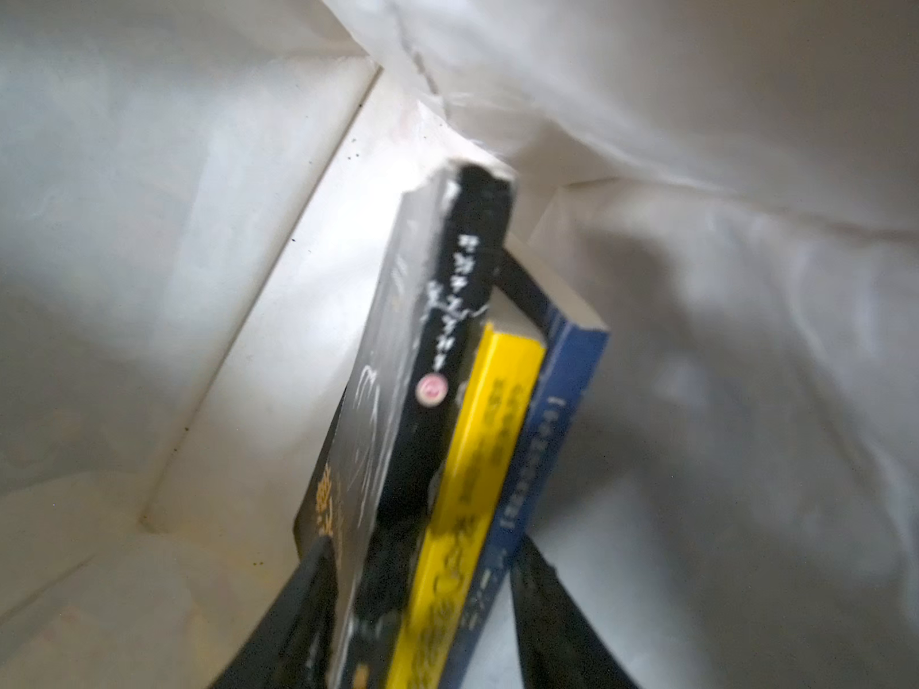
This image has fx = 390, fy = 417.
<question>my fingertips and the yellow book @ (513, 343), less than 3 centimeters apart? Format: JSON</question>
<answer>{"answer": false}</answer>
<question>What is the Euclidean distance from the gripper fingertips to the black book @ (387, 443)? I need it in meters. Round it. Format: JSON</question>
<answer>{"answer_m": 0.03}</answer>
